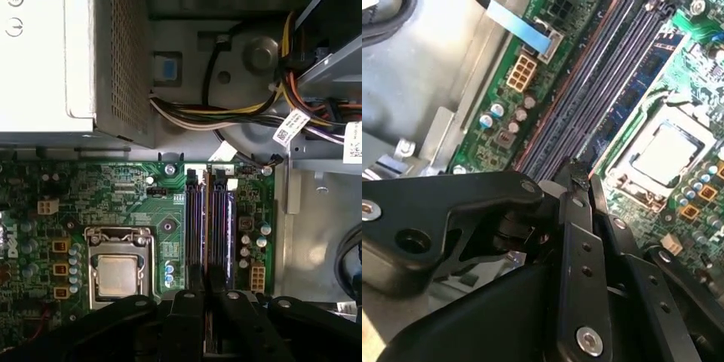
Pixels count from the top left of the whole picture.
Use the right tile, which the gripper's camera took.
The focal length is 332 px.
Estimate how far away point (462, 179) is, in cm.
9.7
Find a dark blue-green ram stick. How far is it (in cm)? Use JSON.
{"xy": [637, 87], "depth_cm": 19.9}
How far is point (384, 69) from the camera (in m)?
0.21
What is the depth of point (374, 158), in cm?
20.1
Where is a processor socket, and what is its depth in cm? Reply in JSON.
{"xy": [664, 152], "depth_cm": 21.8}
